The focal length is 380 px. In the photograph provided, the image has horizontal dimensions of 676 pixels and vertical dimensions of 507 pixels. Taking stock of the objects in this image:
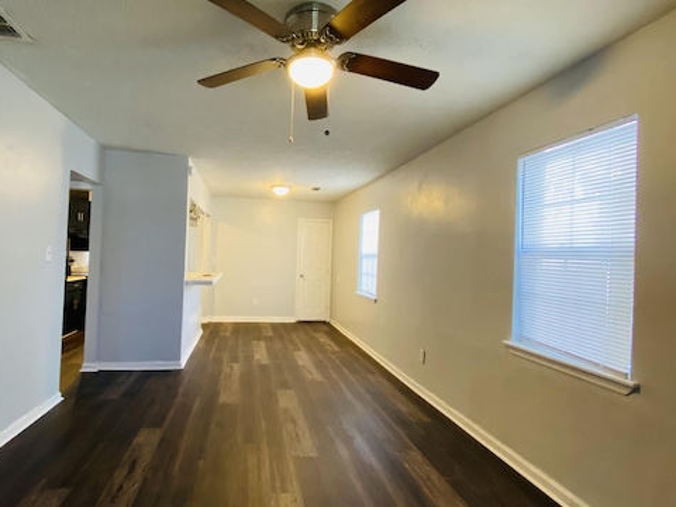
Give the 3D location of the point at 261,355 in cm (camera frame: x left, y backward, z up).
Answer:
(99, -473, -129)

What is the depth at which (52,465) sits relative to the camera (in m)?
2.07

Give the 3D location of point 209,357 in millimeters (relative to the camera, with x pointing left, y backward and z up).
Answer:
(1597, -4530, -1269)

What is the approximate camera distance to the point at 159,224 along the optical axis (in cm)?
390

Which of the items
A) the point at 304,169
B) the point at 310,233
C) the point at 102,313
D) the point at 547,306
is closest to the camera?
the point at 547,306

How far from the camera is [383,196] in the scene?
16.3ft

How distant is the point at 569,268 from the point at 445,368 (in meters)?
1.46

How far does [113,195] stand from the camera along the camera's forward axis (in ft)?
12.3

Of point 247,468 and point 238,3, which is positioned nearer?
point 238,3

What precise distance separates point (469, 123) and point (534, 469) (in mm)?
2344

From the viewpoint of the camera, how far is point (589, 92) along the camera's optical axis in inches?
82.8

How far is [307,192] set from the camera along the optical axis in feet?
20.5

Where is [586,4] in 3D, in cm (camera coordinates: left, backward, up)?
(-100, -168, 101)

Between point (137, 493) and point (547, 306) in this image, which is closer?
point (137, 493)

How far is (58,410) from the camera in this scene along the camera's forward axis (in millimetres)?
2765

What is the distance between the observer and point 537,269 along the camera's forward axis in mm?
2487

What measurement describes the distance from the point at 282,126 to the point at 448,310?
2.06m

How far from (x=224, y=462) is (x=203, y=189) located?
13.3 ft

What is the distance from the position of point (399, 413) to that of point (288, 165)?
2826 mm

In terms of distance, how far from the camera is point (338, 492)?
6.83ft

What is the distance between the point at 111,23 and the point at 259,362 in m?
3.62

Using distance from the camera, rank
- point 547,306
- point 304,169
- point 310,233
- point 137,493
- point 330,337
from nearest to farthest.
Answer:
1. point 137,493
2. point 547,306
3. point 304,169
4. point 330,337
5. point 310,233
